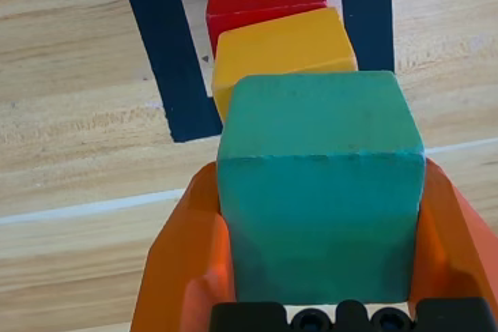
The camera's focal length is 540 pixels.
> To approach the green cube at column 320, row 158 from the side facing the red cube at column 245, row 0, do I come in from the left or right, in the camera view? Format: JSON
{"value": "left"}
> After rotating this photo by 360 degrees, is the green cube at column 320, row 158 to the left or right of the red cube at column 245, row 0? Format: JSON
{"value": "right"}
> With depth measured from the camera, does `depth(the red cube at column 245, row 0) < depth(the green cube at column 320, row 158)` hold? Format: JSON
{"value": "no"}
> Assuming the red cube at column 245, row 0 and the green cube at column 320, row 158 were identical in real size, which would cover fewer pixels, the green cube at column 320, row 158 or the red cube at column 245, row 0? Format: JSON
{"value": "the red cube"}
